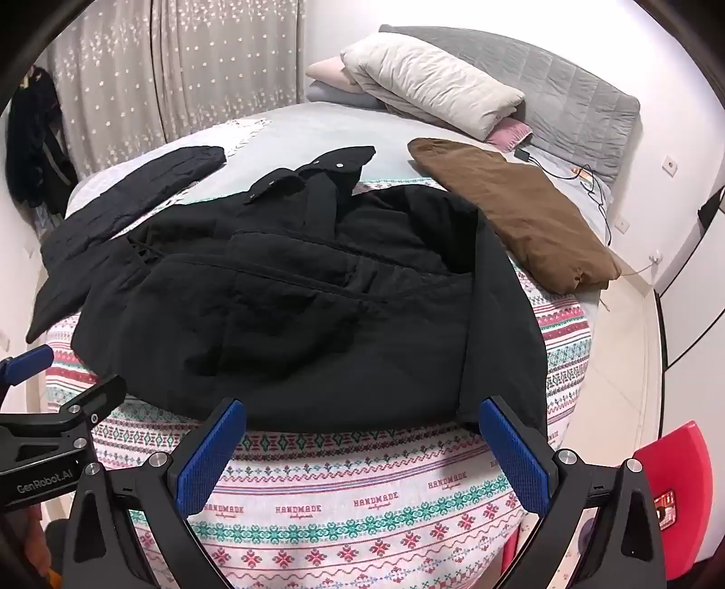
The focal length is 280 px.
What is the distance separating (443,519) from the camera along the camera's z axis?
0.187 metres

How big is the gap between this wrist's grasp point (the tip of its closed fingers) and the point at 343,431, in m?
0.090

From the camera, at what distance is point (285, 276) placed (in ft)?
0.692

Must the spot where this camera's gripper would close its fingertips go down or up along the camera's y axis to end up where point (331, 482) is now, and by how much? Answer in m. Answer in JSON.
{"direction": "down", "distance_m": 0.101}

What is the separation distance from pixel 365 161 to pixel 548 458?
0.500m

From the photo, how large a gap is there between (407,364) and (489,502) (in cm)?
15.7

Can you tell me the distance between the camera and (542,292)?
40.2cm

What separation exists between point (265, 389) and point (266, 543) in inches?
5.23

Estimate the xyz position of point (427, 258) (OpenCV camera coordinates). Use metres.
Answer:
(0.089, -0.078, 0.370)

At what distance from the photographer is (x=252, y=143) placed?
0.786 meters

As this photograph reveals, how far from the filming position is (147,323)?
0.194 metres

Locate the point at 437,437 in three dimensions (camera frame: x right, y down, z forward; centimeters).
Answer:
(6.8, 11.1, 23.4)

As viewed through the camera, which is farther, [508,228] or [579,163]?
[579,163]

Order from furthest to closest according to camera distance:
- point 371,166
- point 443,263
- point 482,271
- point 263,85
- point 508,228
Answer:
point 263,85, point 371,166, point 508,228, point 443,263, point 482,271

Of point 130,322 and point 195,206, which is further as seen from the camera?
point 195,206

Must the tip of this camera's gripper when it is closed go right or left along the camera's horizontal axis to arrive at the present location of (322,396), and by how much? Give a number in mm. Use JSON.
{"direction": "left", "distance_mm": 32}

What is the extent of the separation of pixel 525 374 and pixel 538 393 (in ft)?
0.079

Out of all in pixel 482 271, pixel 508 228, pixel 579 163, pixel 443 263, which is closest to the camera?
pixel 482 271

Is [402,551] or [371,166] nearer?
[402,551]

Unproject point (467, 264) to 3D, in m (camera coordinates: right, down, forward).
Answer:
(0.134, -0.066, 0.335)

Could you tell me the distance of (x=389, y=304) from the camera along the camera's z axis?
27.3 centimetres

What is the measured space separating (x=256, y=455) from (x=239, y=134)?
3.821ft

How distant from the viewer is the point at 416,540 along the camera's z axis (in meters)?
0.175

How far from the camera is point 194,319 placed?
0.623 feet

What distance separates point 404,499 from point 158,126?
252.2 centimetres

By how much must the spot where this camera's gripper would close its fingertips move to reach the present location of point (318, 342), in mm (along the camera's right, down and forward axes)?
(-37, -15, 97)

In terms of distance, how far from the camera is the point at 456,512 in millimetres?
191
